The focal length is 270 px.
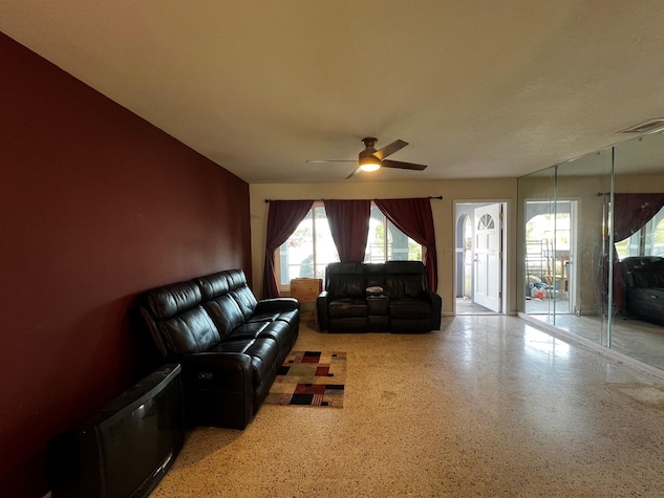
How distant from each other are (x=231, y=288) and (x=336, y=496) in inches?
98.8

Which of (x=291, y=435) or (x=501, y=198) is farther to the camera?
(x=501, y=198)

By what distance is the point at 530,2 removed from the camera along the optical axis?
3.90ft

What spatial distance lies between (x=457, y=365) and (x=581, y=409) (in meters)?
1.02

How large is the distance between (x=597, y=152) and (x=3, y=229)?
541 centimetres

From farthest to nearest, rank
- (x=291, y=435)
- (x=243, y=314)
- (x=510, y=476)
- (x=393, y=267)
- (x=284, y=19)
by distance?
(x=393, y=267) > (x=243, y=314) > (x=291, y=435) > (x=510, y=476) > (x=284, y=19)

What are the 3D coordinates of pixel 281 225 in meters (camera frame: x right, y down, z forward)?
(-0.92, -0.42, 4.94)

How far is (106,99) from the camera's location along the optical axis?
1.91 meters

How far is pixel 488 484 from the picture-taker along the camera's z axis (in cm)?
155

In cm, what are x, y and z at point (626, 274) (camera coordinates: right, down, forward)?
(354, 30, 324)

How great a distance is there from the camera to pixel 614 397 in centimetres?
234

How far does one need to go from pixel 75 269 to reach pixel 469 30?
8.43 feet

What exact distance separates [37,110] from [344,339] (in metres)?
3.61

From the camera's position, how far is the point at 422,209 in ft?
15.8

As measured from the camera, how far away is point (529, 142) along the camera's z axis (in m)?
2.95

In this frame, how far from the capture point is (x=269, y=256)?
4.94 metres

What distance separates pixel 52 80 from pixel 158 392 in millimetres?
1909

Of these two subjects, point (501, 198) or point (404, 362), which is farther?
point (501, 198)

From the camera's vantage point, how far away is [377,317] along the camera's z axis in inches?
160

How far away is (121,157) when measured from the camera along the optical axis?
206 cm

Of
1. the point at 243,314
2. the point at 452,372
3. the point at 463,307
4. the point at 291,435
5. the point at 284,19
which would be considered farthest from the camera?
the point at 463,307

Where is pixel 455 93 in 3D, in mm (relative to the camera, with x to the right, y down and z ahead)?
(875, -1099, 1917)

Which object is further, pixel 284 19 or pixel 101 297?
pixel 101 297
